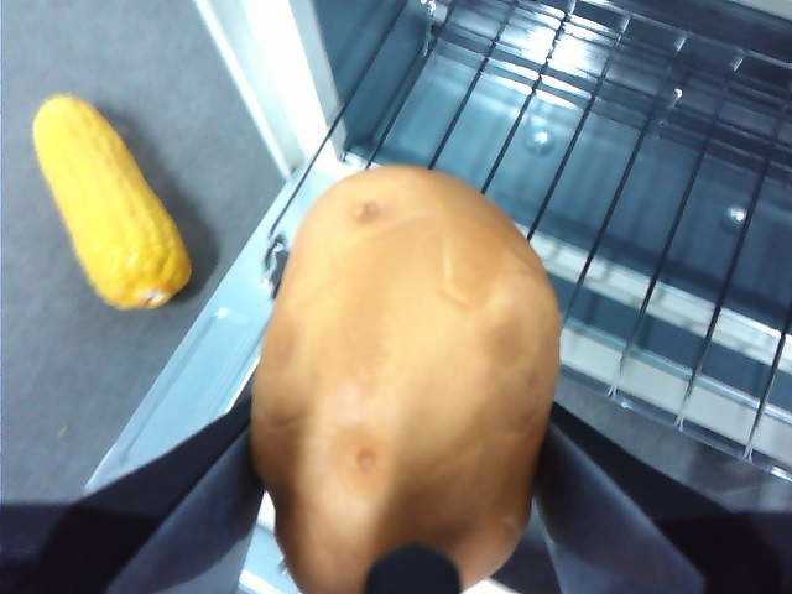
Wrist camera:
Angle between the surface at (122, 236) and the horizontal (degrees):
5
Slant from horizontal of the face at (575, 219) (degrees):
5
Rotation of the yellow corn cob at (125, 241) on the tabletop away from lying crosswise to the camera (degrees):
60
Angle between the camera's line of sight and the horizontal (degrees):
72
